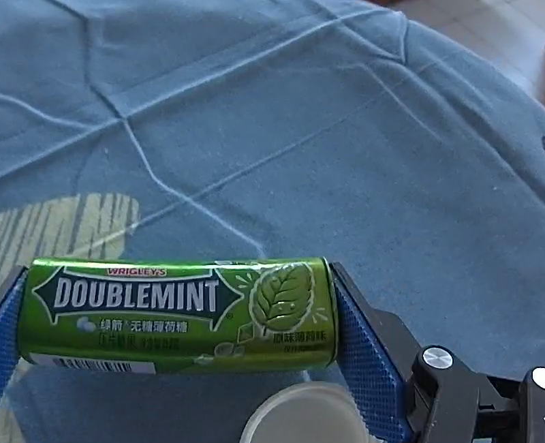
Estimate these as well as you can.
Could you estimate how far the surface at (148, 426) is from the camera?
approx. 4.2 inches
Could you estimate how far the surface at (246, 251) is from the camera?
approx. 5.5 inches
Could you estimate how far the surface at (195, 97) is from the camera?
approx. 6.8 inches
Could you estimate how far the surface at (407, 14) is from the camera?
approx. 63.9 inches
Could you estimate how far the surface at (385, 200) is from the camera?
approx. 6.1 inches
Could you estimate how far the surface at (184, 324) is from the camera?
approx. 3.7 inches
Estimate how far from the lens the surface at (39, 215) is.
approx. 5.4 inches
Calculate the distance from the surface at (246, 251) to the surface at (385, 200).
approx. 2.2 inches
